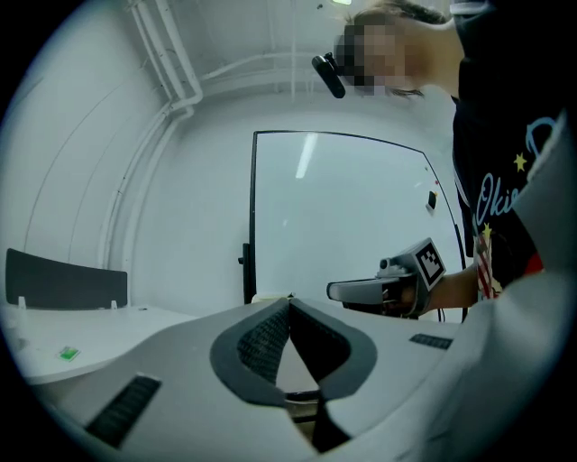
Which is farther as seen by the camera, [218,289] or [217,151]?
[217,151]

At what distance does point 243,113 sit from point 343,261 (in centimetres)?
189.3

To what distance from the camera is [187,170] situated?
1081 mm

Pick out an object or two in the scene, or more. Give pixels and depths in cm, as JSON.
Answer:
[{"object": "board", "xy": [343, 217], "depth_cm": 48.3}]

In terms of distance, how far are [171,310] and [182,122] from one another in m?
2.04

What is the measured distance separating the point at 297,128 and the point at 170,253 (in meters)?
1.63

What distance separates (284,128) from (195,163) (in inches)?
37.70

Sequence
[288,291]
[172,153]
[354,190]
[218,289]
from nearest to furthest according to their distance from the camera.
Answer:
[288,291], [354,190], [218,289], [172,153]

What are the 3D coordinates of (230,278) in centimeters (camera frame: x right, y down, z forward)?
(-39.9, 33.0, 86.6)

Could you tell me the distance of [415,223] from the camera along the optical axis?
498 mm

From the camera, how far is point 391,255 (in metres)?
0.45

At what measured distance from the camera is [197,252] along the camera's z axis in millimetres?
900

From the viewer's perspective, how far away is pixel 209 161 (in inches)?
43.52

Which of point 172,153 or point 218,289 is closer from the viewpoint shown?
point 218,289

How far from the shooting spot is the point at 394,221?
0.49m

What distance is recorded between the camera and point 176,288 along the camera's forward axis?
821mm

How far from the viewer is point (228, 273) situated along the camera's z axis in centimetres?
87.4

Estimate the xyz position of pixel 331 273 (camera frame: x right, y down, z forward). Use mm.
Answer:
(142, 144, 429)
